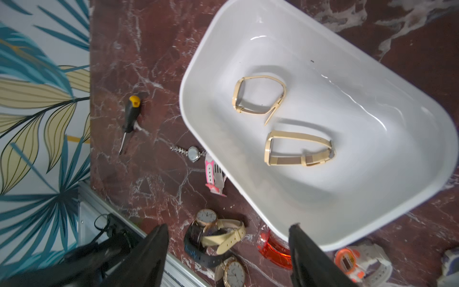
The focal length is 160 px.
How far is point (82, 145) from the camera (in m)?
0.558
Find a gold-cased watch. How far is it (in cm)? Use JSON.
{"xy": [239, 109], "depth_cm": 22.7}
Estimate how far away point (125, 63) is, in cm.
38.1
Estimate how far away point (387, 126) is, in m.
0.166
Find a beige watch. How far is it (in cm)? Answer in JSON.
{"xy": [308, 160], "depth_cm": 20.0}
